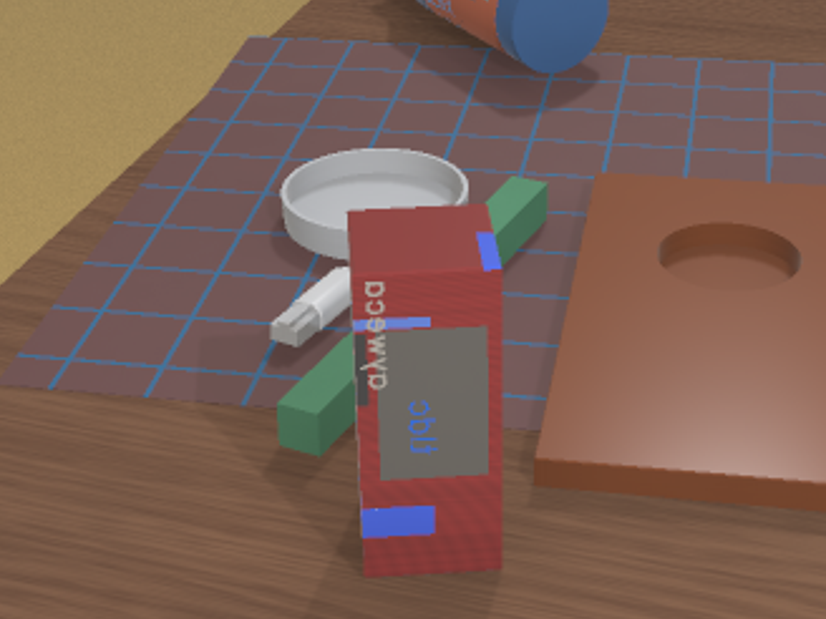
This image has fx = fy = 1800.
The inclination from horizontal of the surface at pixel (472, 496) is 90°.
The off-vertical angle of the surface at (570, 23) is 0°.
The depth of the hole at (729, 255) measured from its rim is 0.4 in.
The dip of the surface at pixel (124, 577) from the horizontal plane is 0°.
